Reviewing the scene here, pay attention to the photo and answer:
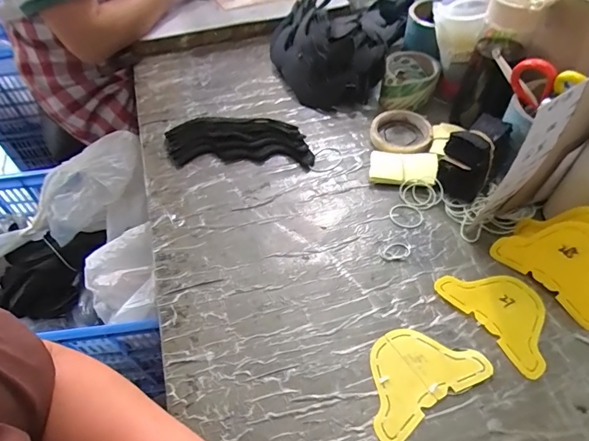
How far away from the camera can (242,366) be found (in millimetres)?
434

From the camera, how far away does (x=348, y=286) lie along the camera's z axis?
49.4 cm

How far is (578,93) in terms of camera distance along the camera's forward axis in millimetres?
397

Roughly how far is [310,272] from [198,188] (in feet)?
0.69

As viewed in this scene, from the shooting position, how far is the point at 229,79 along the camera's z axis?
2.482ft

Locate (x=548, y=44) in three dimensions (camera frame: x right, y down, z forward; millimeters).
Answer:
(325, -225, 545)

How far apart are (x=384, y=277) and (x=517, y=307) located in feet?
0.50

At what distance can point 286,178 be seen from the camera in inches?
24.09

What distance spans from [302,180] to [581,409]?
41.8 centimetres

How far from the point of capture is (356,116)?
0.69 meters

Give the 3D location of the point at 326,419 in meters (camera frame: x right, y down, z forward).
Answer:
(0.031, 0.197, 0.399)

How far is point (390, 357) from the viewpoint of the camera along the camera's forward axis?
0.44 m

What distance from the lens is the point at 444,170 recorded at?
54.9cm

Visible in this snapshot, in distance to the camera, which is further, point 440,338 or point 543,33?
point 543,33

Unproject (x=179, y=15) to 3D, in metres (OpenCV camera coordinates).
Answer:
(-0.222, -0.396, 0.821)

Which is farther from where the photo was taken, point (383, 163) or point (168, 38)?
point (168, 38)

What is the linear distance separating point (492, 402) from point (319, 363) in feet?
0.58

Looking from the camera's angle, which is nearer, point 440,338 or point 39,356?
point 39,356

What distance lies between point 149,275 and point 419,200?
1.514 ft

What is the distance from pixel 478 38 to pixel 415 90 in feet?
0.35

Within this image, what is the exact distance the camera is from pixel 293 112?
70.0 cm

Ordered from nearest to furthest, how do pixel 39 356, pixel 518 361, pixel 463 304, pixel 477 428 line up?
pixel 39 356
pixel 477 428
pixel 518 361
pixel 463 304

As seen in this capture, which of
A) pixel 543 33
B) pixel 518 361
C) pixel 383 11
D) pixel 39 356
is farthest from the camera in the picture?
pixel 383 11
